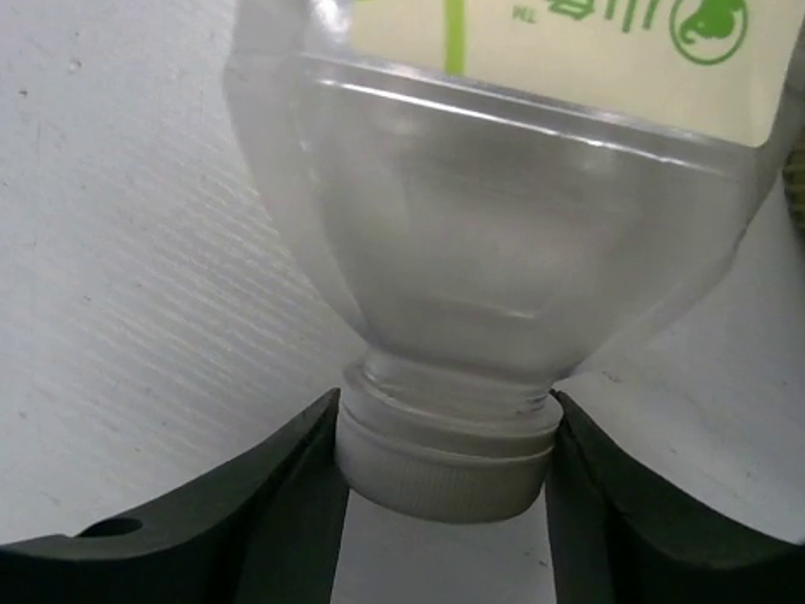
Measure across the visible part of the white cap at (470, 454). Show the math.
Physical size ≈ 3.7 cm
Edges: (336, 435), (546, 466)
Apparent size = √((546 − 336)² + (466 − 435)²) = 212 px
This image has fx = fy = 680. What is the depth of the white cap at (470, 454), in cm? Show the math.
Depth = focal length × physical size / apparent size = 680 × 3.7 / 212 = 11.9 cm
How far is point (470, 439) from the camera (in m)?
0.108
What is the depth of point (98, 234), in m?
0.152
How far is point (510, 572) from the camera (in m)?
0.175
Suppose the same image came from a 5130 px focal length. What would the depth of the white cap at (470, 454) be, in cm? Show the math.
Depth = focal length × physical size / apparent size = 5130 × 3.7 / 212 = 89.5 cm
